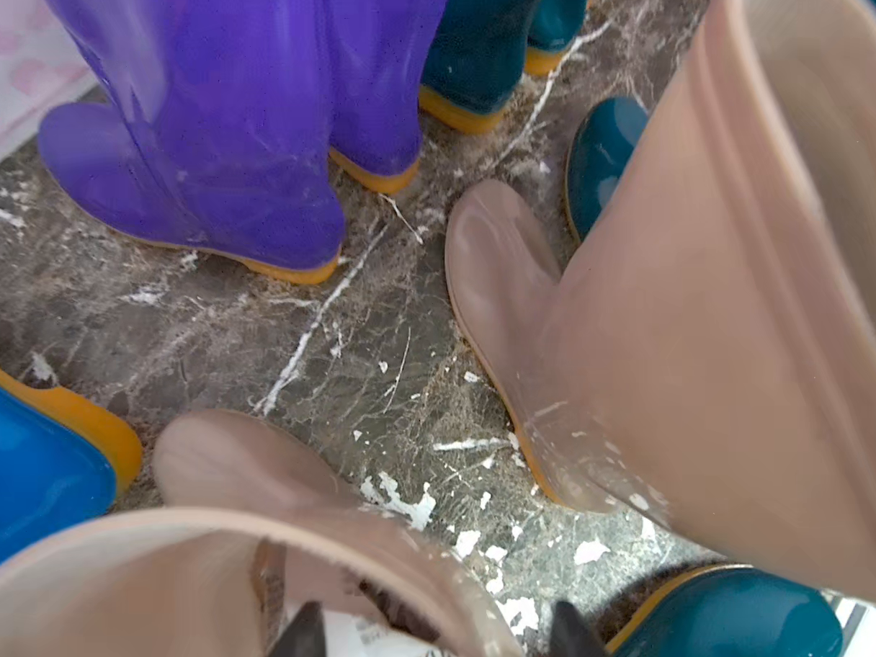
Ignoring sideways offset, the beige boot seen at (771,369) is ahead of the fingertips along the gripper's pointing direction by 47 mm.
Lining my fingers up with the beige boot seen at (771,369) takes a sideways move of 87 mm to the right.
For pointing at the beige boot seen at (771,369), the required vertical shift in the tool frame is up.
